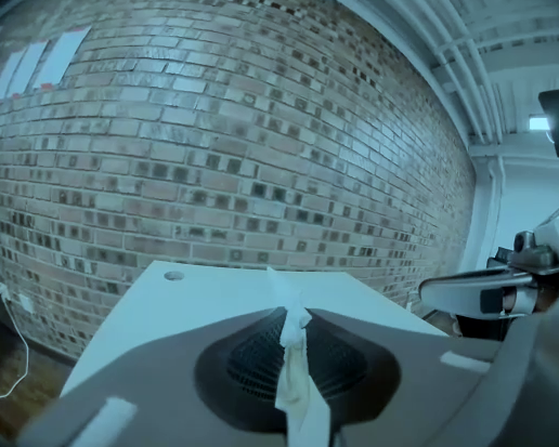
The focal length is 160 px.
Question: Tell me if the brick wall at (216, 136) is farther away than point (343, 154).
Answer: Nope

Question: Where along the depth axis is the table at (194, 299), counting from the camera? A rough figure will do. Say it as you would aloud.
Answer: Thirty-four centimetres

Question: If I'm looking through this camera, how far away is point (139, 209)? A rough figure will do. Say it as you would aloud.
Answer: Forty-four centimetres

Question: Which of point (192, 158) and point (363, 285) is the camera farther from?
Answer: Point (363, 285)

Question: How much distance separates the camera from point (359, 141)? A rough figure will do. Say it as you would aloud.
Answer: Sixty-six centimetres

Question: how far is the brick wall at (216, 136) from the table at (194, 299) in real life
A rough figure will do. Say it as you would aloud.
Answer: Forty-eight centimetres

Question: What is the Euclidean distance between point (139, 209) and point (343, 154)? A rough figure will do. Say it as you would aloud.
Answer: Eighty centimetres

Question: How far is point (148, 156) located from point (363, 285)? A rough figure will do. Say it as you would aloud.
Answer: Ninety-one centimetres

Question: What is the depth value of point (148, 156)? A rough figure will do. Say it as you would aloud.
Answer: Forty-two centimetres

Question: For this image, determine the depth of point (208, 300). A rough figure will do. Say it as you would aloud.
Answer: Thirty-five centimetres

